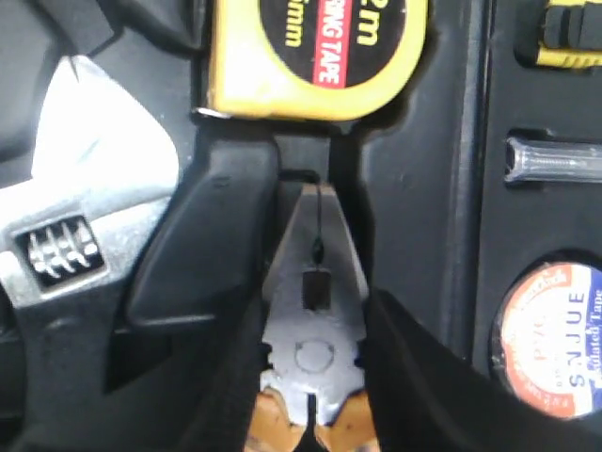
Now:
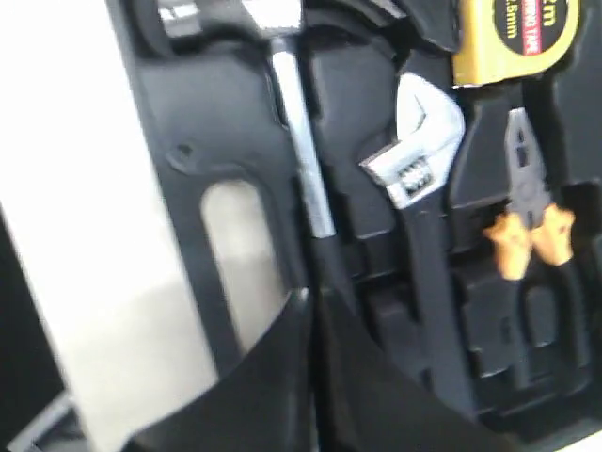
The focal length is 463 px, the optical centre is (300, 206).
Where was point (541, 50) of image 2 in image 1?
[346, 82]
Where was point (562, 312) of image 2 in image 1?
out of view
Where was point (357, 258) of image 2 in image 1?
out of view
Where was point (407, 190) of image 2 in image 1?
[38, 276]
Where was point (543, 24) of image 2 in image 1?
[355, 39]
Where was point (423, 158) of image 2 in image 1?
[82, 220]
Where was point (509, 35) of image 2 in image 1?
[288, 40]
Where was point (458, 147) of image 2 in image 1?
[163, 214]
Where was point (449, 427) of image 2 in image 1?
on the gripper
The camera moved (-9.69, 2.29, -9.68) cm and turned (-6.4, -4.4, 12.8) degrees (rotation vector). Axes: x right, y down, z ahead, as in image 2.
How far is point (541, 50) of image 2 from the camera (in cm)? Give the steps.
Same point in image 1: (346, 82)
Lens distortion: small
Corrected for the turn = (346, 82) rotated by (6.4, 4.4, -12.8) degrees = (348, 12)
Parallax in x = 348 - 541 = -193 px
Pixels from centre = 348 - 300 = 48 px
Depth = (focal length · move right - pixels from centre · move ahead) / parallax = (463 · (-9.69) - 48 · (-9.68)) / (-193) = (-4486.47 - (-464.64)) / (-193) = -4021.83 / (-193) = 20.8 cm
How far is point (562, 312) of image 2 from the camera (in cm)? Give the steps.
Same point in image 1: out of view, so can't triangulate
Depth by eye ≈ 26.6 cm
